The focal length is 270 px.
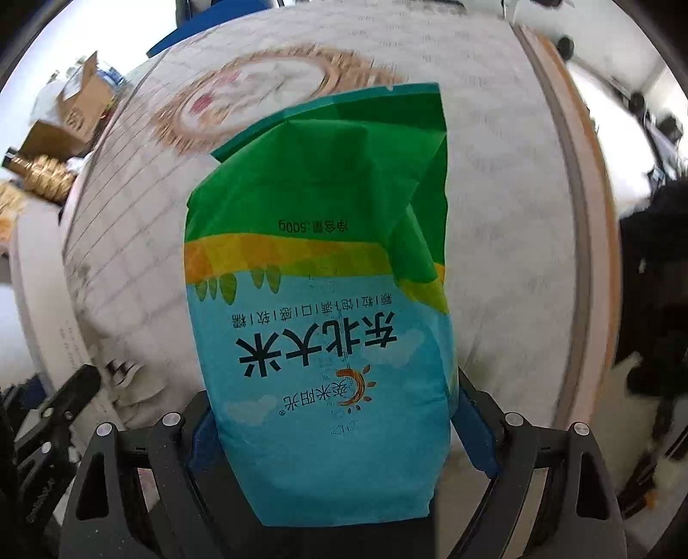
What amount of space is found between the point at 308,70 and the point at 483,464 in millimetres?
397

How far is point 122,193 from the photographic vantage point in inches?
11.35

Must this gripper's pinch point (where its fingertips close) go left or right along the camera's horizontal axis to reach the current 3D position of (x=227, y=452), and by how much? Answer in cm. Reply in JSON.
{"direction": "left", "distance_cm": 4.3}

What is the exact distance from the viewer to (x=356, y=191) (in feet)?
0.269

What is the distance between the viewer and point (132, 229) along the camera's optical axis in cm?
26.8

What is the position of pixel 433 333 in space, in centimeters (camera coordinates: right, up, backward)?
(3.3, -1.4, -8.9)

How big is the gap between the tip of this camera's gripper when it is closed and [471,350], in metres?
0.112

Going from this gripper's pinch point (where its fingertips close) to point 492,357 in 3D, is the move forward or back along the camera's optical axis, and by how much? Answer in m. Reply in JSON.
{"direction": "forward", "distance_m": 0.049}

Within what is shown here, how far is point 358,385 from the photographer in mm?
85

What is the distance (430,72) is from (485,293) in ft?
0.859

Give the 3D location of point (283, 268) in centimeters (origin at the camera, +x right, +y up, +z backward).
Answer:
(-1.7, 0.7, -7.9)

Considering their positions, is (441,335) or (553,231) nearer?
(441,335)

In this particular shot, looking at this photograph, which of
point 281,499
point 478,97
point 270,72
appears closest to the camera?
point 281,499

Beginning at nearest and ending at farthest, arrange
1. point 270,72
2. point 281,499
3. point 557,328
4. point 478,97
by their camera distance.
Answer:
point 281,499, point 557,328, point 478,97, point 270,72

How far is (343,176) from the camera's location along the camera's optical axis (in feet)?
0.264

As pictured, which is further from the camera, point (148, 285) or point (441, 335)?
point (148, 285)

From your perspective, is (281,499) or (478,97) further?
(478,97)

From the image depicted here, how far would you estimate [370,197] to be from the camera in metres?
0.083

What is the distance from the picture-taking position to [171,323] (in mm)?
234

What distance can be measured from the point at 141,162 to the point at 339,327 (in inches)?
16.89

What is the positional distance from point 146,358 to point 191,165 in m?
0.235

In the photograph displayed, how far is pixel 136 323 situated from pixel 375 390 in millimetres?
301

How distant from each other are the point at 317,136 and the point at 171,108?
443 millimetres

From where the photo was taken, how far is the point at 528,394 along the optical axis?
0.548ft

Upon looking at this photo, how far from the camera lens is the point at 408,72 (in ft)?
0.736

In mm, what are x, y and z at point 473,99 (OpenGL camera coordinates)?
(145, 212, -206)

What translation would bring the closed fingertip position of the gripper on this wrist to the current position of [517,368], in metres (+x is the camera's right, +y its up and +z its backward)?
(0.140, -0.024, -0.043)
